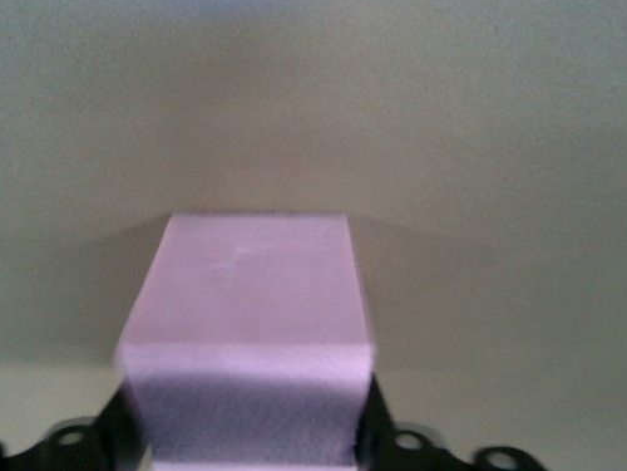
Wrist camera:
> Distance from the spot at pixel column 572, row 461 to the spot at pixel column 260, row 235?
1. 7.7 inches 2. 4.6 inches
1
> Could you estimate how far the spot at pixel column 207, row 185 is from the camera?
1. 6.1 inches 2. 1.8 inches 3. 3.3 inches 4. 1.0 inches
1
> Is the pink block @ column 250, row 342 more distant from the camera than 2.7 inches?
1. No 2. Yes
2
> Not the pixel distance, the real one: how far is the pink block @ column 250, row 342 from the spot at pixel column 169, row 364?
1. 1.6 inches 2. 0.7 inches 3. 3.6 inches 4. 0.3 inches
2
